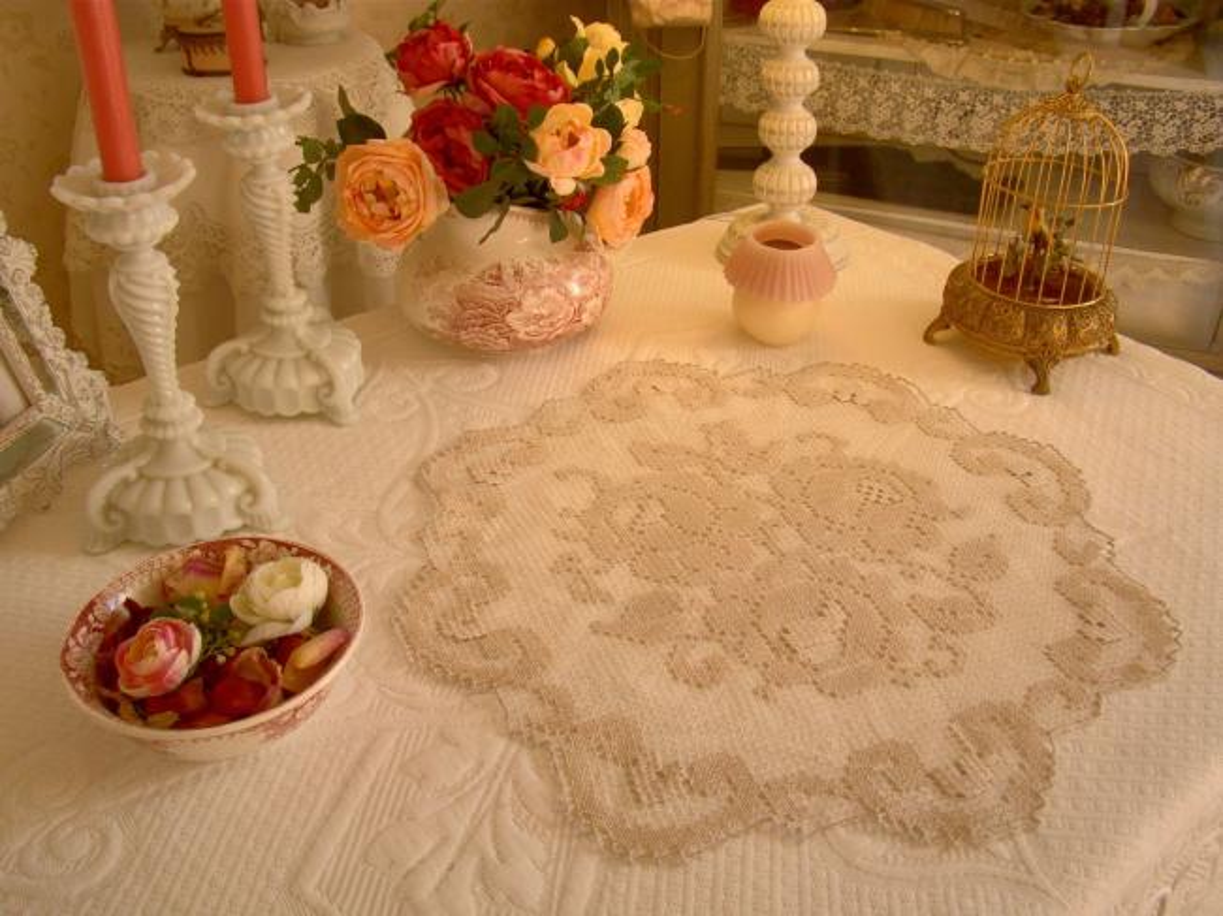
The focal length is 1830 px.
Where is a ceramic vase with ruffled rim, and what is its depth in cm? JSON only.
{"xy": [503, 283], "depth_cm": 114.8}
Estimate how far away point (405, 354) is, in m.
1.216
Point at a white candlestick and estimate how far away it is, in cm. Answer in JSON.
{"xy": [172, 424], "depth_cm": 102.1}
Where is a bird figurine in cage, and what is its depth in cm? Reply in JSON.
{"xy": [1045, 236], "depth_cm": 119.0}
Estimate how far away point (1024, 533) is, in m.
1.052
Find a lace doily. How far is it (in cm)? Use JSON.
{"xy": [776, 606], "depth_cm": 99.6}
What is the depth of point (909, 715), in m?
0.935
